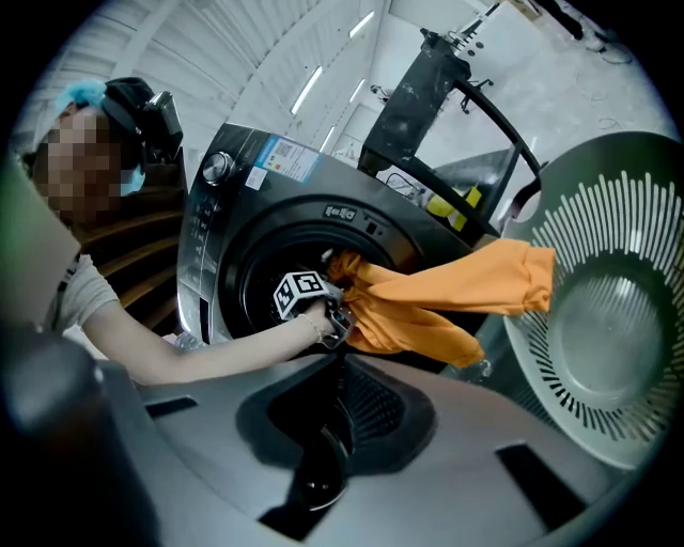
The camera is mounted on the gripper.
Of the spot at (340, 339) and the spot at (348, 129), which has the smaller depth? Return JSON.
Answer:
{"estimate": "spot at (340, 339)"}
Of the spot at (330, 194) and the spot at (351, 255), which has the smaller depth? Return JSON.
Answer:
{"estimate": "spot at (330, 194)"}
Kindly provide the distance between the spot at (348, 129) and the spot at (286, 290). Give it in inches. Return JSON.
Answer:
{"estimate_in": 174.2}
